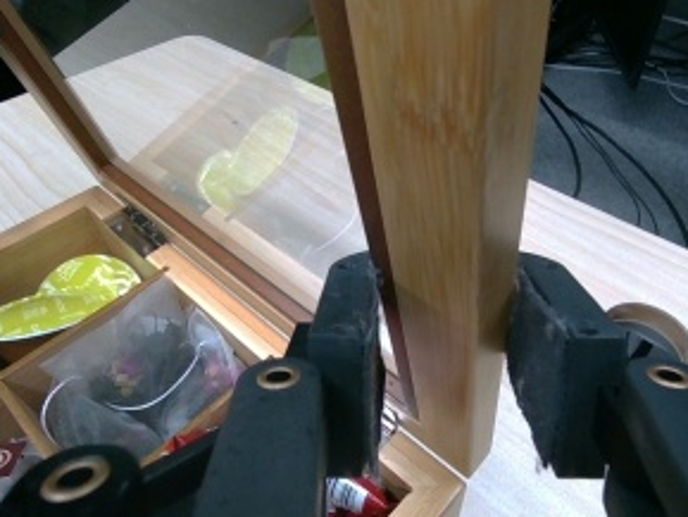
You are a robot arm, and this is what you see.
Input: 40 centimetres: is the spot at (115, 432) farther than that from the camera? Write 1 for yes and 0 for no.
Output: 0
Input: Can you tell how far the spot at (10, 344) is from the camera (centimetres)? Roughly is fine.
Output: I'd estimate 21 centimetres.
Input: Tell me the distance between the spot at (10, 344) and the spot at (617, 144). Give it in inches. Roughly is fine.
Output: ~63 inches
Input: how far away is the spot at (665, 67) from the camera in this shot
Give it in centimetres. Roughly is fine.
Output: 175 centimetres.
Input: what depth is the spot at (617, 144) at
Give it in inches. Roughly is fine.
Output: The camera is 57 inches from the spot at (617, 144).
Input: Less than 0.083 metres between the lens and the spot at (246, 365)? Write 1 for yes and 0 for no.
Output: 0
